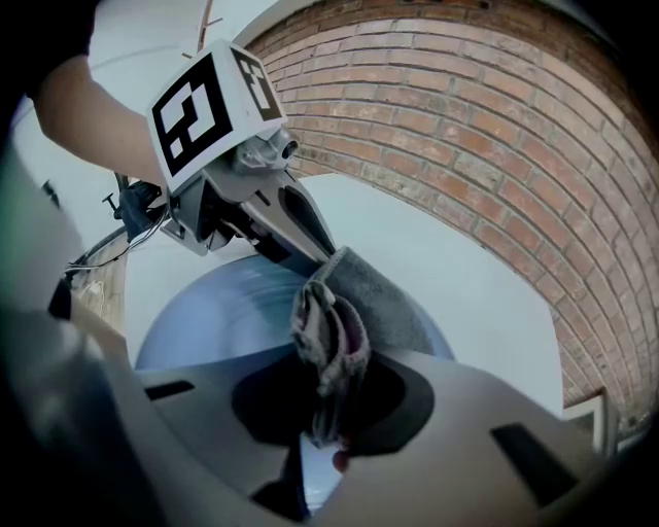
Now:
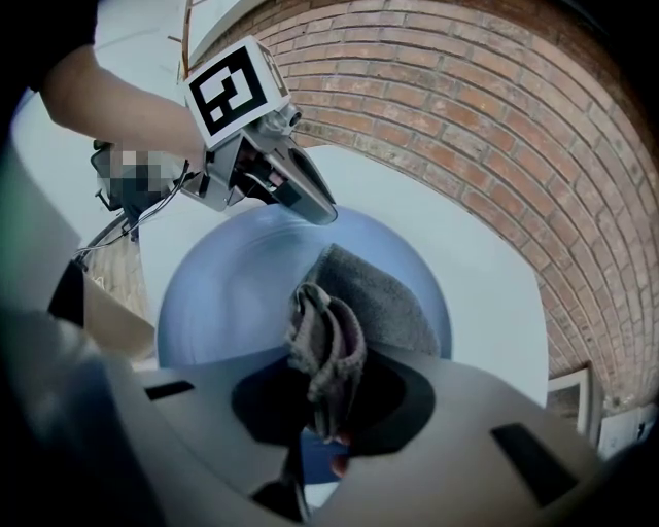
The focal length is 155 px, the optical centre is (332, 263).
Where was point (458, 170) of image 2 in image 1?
[471, 201]
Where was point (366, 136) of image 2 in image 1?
[373, 165]
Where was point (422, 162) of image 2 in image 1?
[433, 193]
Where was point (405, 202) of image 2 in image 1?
[416, 240]
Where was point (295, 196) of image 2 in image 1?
[282, 251]
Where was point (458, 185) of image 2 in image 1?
[471, 218]
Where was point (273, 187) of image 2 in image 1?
[256, 240]
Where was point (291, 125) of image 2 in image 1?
[285, 156]
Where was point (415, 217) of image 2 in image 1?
[427, 259]
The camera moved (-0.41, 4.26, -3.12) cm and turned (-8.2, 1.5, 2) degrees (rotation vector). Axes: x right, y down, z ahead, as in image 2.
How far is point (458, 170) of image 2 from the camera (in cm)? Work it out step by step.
Same point in image 1: (471, 201)
Lens distortion: too large to triangulate
Estimated depth ~ 30.6 cm
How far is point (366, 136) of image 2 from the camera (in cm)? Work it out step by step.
Same point in image 1: (373, 165)
Lens distortion: too large to triangulate
Estimated depth ~ 40.6 cm
